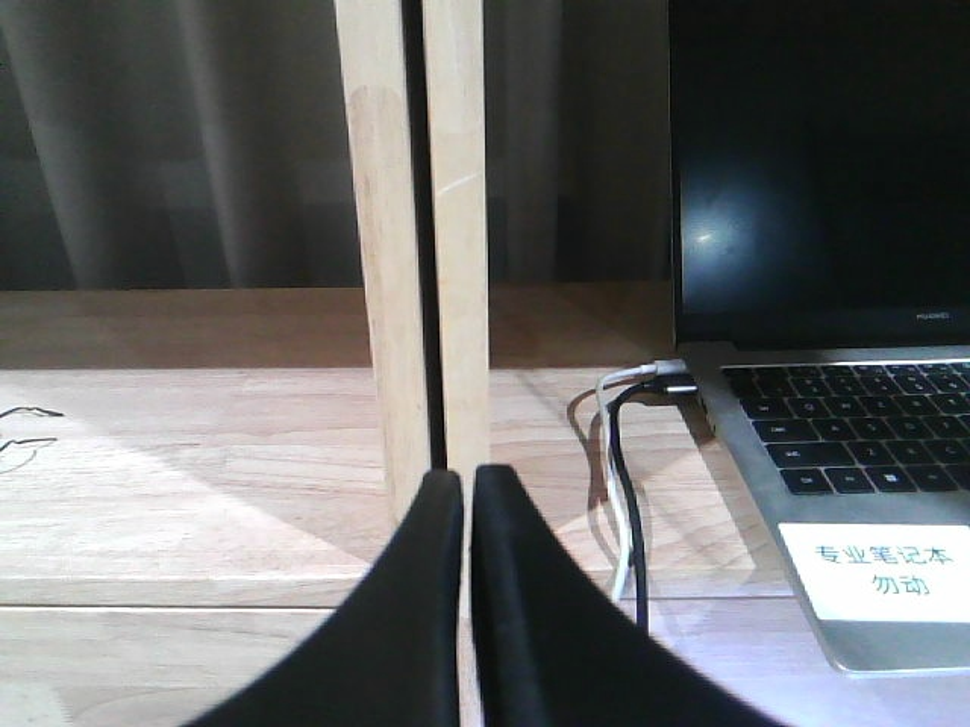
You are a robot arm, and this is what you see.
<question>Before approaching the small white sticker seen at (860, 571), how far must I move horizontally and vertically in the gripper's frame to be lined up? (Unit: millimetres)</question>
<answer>Go 159 millimetres to the right and 130 millimetres down.</answer>
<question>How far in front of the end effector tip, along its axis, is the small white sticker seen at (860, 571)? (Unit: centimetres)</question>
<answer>Close to 14.4 centimetres.</answer>
